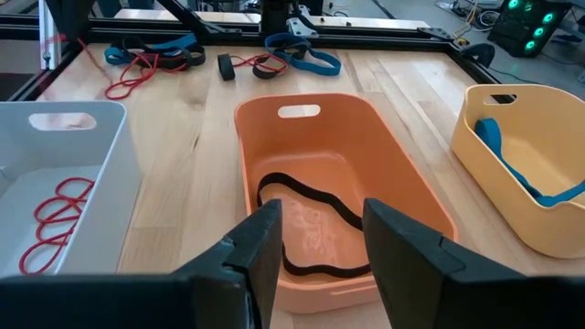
Query: If I poke the yellow basket seen at (541, 120) on its left side, will it slide toward the centre of the photo?
Result: no
Query: One statement says the yellow basket seen at (541, 120) is right of the image centre; another says it is left. Which should be rejected, the second or the first?
Result: the second
